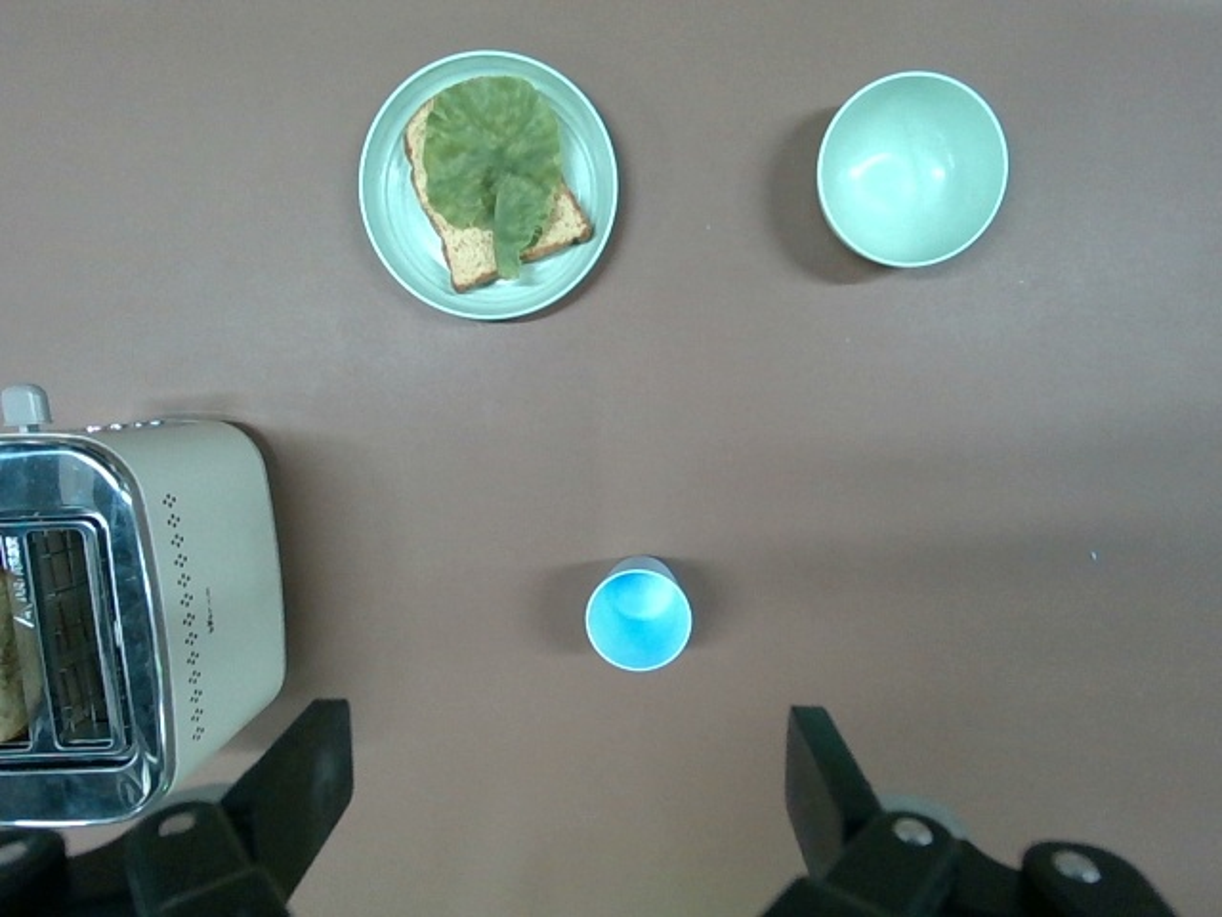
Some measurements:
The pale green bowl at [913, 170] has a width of 13 centimetres.
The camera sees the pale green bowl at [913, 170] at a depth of 56 centimetres.
